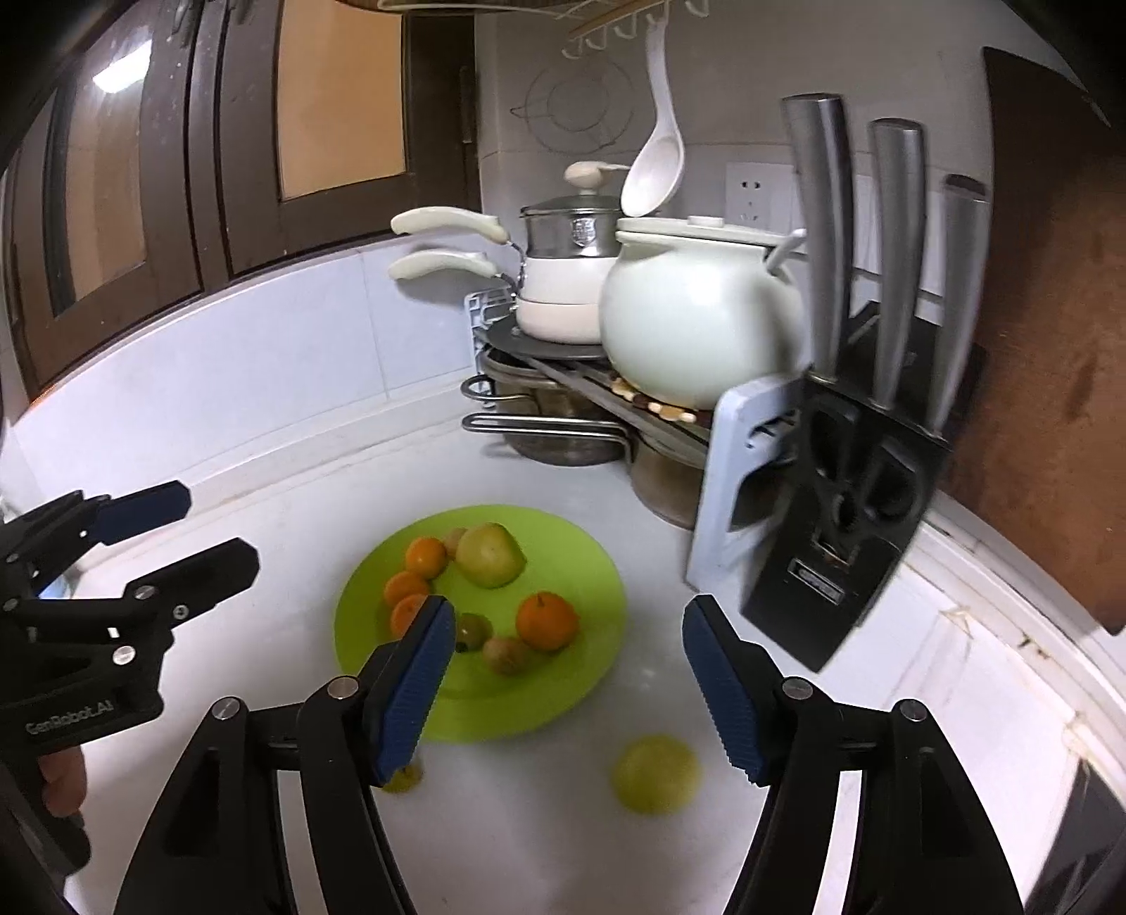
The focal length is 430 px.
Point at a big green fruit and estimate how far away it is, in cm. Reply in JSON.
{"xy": [490, 557], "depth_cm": 30.9}
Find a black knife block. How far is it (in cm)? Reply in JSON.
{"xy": [865, 474], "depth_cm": 16.9}
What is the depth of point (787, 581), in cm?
25.9
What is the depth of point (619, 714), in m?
0.246
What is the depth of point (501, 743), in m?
0.231
